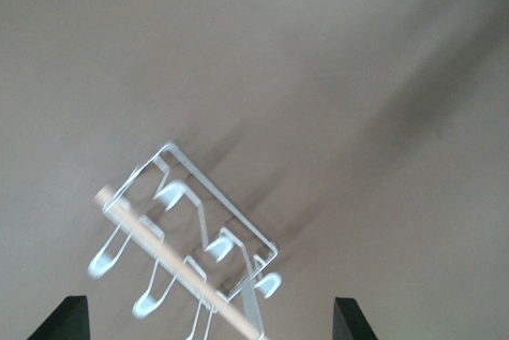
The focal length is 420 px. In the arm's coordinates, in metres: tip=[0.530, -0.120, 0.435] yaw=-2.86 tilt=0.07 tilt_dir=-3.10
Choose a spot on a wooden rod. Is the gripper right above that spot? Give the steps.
Wooden rod: at (163, 252)
Going straight down, the gripper lands at: (211, 177)
Offset right in the picture ≈ -0.050 m
Offset up in the picture ≈ -0.054 m
Picture right, in the arm's axes = (cos(yaw), sin(yaw)) = (cos(-2.86), sin(-2.86)) = (-0.961, -0.278)
Picture up, in the arm's axes = (-sin(yaw), cos(yaw)) = (0.278, -0.961)
Move = offset right · picture right + offset up · picture up = -0.050 · (-0.961, -0.278) + (-0.054) · (0.278, -0.961) = (0.033, 0.066) m
Target = tip + move = (0.530, -0.120) + (0.033, 0.066) = (0.563, -0.054) m
Distance to move = √(0.033² + 0.066²) = 0.074 m
Lined up (within 0.02 m)? 0.074 ≥ 0.02, so no
